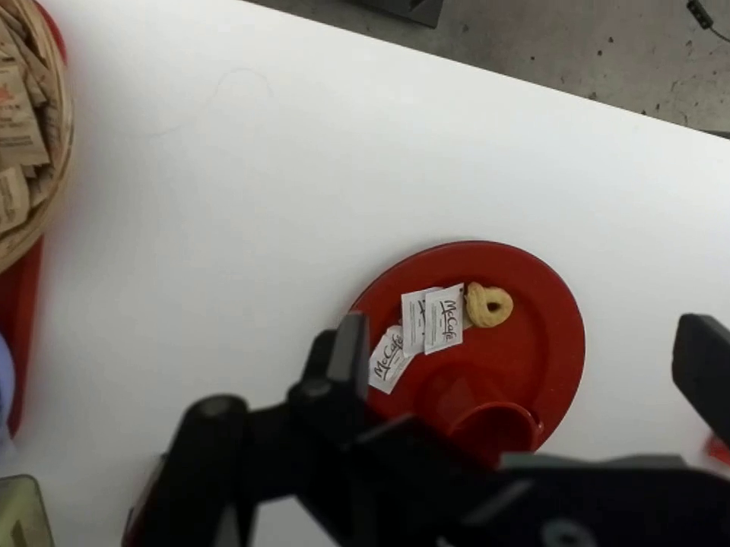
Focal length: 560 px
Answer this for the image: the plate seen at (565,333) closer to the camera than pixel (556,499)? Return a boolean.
false
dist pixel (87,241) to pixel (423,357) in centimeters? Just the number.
31.7
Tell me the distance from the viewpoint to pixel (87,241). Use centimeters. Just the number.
48.1
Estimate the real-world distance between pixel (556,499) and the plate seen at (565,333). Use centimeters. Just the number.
50.0
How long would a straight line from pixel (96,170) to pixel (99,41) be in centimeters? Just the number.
9.7
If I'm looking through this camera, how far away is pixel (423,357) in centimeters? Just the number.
56.0
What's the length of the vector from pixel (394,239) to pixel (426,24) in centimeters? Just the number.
101.0
